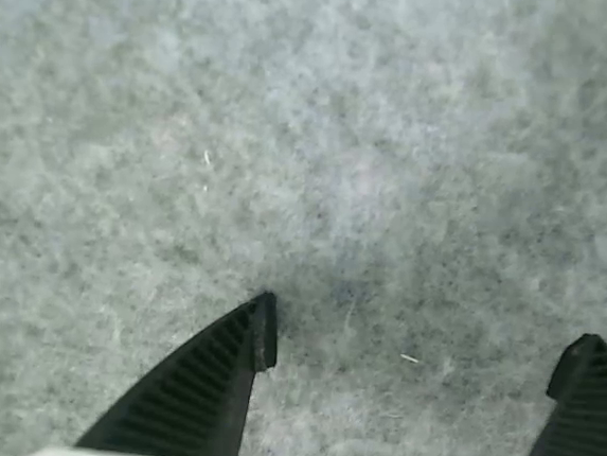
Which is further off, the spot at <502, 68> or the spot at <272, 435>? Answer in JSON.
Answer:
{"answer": "spot at <272, 435>"}
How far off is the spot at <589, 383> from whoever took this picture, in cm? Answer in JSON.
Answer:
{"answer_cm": 9.5}
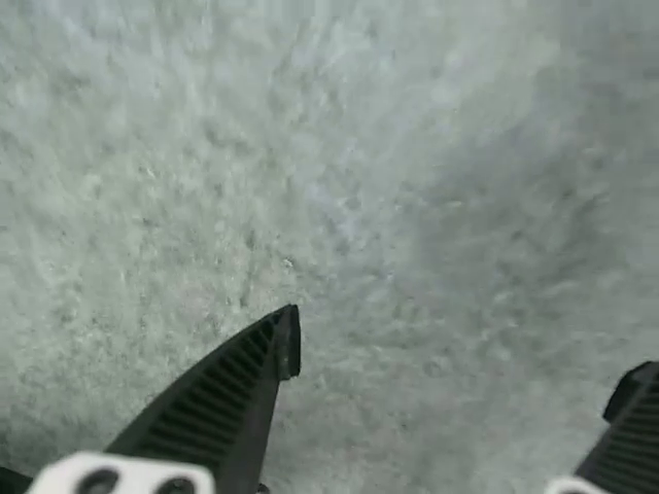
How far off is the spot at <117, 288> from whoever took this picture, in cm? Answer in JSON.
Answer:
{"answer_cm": 20.9}
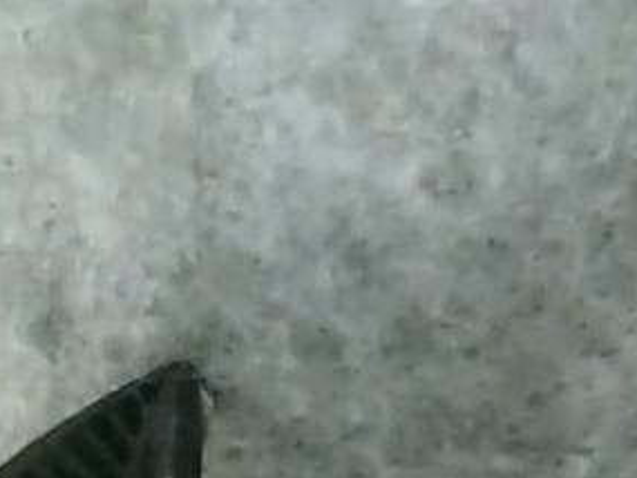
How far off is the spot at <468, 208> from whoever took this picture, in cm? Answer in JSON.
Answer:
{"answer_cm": 11.5}
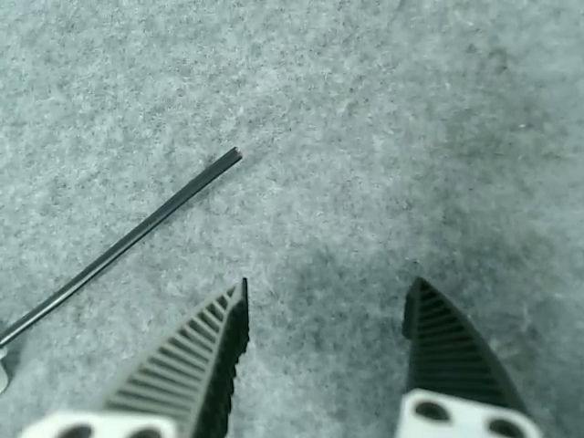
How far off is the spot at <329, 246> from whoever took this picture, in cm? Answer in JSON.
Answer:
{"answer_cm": 14.1}
